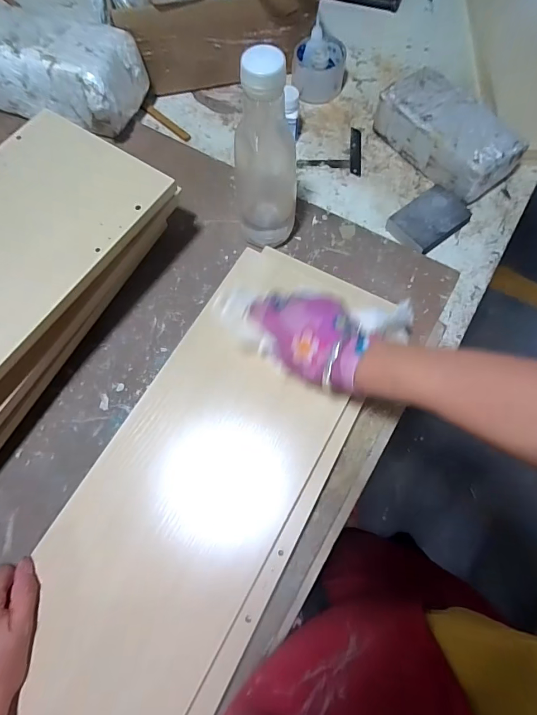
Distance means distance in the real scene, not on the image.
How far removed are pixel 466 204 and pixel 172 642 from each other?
25.86 inches

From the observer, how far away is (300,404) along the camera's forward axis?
42.1 centimetres

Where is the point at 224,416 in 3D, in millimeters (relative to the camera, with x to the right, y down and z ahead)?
(-49, 65, 421)

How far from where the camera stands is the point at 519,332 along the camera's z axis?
157.3 cm

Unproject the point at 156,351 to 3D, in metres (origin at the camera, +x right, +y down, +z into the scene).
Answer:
(-0.144, -0.008, 0.492)

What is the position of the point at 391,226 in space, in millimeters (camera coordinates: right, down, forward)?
(175, -188, 551)

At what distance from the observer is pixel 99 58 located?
528 mm

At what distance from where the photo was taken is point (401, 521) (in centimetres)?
128.0

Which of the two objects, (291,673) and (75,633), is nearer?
(291,673)

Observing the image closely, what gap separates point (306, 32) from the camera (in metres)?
0.62

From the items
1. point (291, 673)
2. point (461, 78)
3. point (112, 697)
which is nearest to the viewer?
point (291, 673)

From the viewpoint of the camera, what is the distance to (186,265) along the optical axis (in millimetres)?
533

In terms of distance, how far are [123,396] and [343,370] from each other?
0.28 meters

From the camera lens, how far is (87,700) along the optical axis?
0.34 metres

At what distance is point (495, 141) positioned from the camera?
1.760 ft

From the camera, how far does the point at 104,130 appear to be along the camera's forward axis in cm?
59.2

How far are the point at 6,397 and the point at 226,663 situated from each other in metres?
0.33

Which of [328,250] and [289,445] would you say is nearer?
[289,445]

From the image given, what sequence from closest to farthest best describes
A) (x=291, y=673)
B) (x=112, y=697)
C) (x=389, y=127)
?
(x=291, y=673) < (x=112, y=697) < (x=389, y=127)

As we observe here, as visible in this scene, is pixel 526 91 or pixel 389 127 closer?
pixel 389 127

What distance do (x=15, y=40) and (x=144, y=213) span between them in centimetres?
36.6

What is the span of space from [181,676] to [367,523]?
3.392 feet

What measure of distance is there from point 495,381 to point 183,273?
0.40 meters
